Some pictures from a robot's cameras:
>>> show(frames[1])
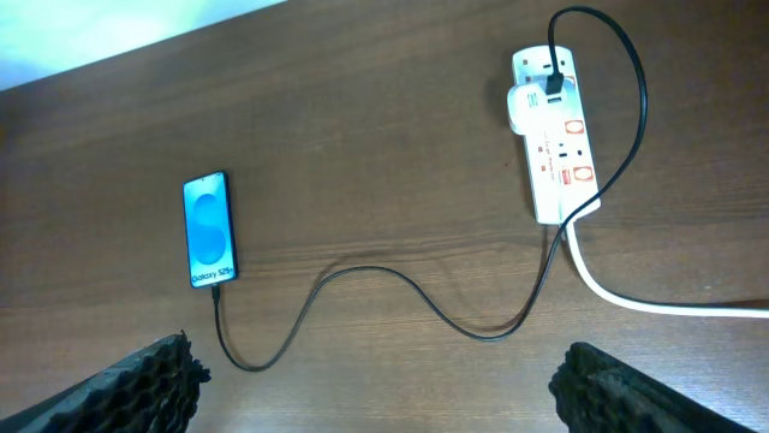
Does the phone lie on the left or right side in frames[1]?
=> left
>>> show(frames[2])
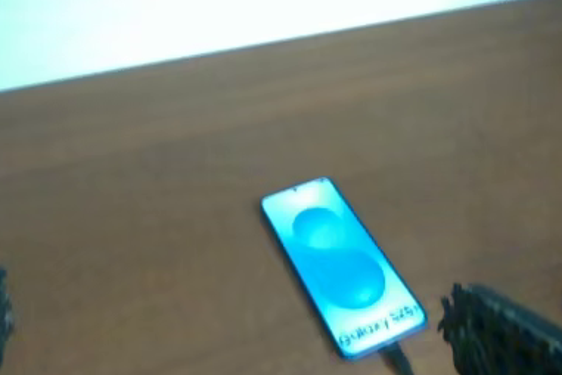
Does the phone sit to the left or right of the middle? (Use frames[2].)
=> right
